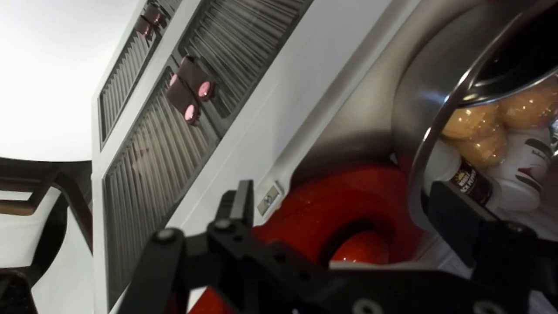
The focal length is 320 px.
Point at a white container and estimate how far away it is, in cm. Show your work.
Pixel: (520, 173)
Edge pixels: (508, 209), (529, 129)
Size in the image = sqrt((529 - 508)^2 + (209 - 129)^2) = 83 px
Actual size ≈ 6.3 cm
Depth = focal length * actual size / size in the image = 320 * 6.3 / 83 = 24.3 cm
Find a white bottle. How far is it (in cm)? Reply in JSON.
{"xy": [448, 167], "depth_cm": 22.0}
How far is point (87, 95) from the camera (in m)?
0.649
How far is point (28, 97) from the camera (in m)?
0.608
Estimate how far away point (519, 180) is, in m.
0.231
